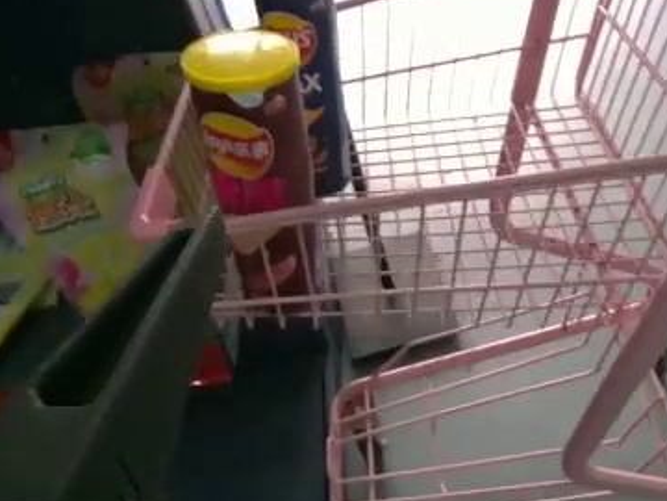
How far is point [110, 41] from where the picture was taken?
Options: 111 centimetres | 72 centimetres
=> 72 centimetres
What's the distance from my viewpoint to point [134, 128]?
Options: 17 centimetres | 35 centimetres | 71 centimetres
=> 71 centimetres
Is point [547, 490] in excess of 50 centimetres from the lens?
Options: Yes | No
=> Yes
